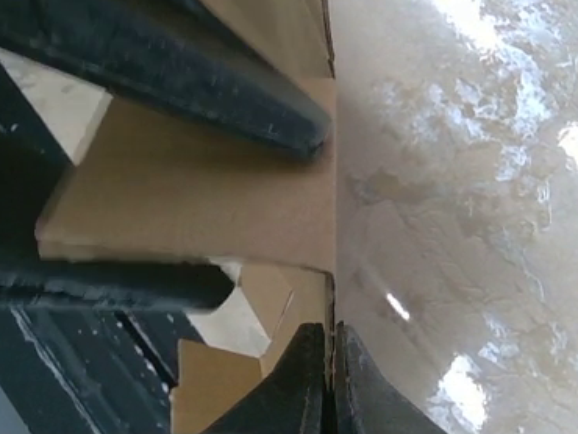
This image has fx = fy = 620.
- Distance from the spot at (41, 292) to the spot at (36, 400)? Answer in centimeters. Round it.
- 39 cm.
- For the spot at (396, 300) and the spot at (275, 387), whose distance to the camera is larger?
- The spot at (396, 300).
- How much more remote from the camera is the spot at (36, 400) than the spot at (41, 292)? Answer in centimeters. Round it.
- 34 cm.
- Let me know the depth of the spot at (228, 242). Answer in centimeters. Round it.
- 9 cm.
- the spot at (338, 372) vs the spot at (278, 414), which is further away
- The spot at (338, 372).
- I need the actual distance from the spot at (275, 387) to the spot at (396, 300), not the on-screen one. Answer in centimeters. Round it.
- 26 cm.
